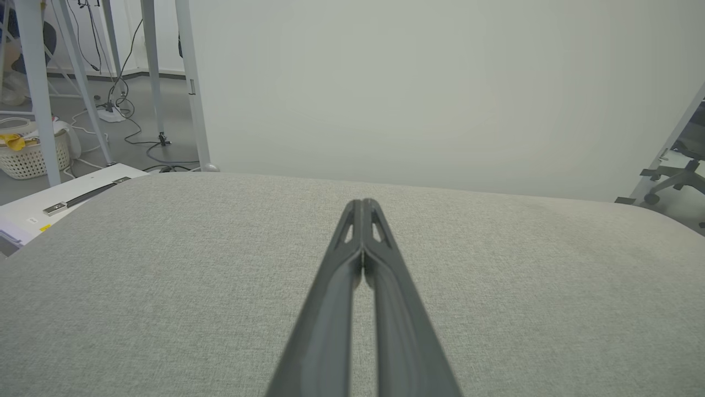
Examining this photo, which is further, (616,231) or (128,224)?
(616,231)

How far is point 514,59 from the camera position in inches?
20.76

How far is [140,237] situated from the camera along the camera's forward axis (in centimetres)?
27.5

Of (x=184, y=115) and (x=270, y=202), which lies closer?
(x=270, y=202)

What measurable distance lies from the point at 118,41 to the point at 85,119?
2.932 feet

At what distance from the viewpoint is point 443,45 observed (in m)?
0.52

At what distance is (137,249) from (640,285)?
55.8 cm

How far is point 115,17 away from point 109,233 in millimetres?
2389

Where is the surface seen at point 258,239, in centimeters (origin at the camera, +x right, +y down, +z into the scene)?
(-10.1, 5.3, 28.8)

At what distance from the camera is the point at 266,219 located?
32.1cm

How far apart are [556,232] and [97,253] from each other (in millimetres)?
555

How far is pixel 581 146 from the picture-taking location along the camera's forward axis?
612 mm

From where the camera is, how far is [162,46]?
198.1 centimetres

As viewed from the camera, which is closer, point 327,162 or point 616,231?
point 616,231

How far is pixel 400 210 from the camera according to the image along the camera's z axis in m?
0.37

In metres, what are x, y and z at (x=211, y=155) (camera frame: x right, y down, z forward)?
(-0.343, -0.084, 0.651)

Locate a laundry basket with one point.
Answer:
(30, 154)

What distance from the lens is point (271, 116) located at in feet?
1.97
